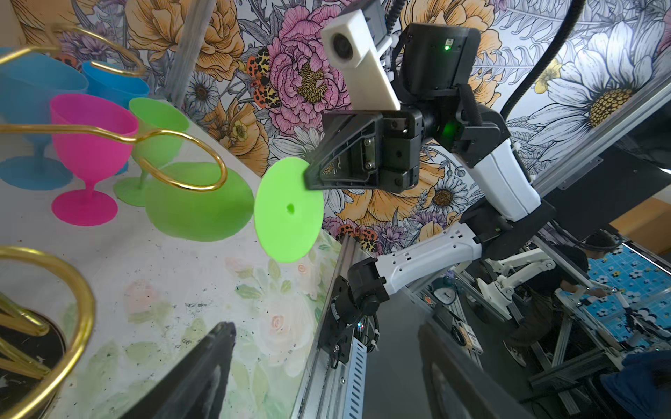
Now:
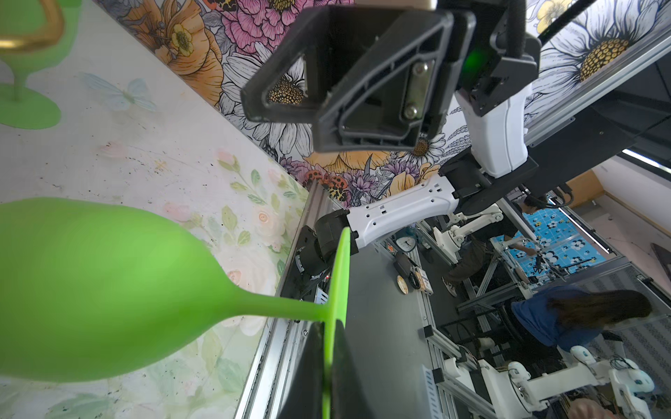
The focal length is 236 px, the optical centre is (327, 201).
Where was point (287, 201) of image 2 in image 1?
[322, 253]
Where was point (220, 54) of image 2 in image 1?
[267, 138]
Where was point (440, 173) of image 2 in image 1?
[461, 220]
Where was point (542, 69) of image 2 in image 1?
[549, 121]
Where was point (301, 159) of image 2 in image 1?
[333, 215]
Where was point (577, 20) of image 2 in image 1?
[571, 79]
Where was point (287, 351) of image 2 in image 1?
[325, 398]
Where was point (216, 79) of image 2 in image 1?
[263, 156]
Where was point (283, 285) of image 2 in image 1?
[320, 331]
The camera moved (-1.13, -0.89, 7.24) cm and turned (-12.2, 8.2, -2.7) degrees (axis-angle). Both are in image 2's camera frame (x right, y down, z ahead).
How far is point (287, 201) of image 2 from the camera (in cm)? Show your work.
In image 1: (322, 253)
Lens distortion: small
Corrected for the turn = (322, 253) rotated by (12.2, -8.2, 2.7) degrees = (287, 201)
Shift in x = 287 - 287 = 0 px, too small to triangulate
Depth: about 60.8 cm
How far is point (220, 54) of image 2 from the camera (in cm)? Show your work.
In image 1: (267, 138)
Lens distortion: small, but non-square pixels can throw off triangulation
Depth: about 61.7 cm
